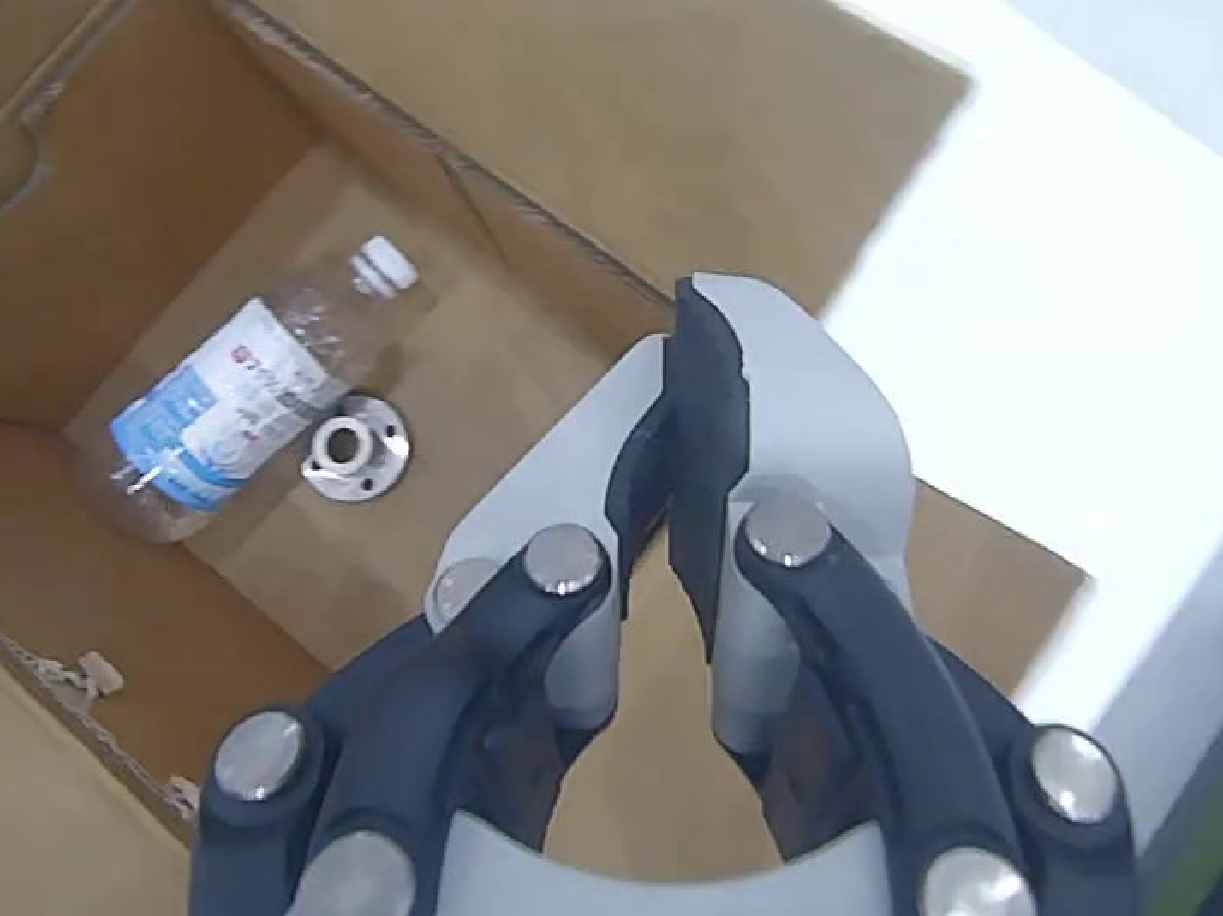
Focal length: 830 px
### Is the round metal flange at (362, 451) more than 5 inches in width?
nope

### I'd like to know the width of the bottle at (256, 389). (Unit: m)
approximately 0.064 metres

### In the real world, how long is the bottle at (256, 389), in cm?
approximately 17.7 centimetres

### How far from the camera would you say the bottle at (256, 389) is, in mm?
approximately 381 millimetres

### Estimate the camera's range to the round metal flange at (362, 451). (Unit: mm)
approximately 419 millimetres

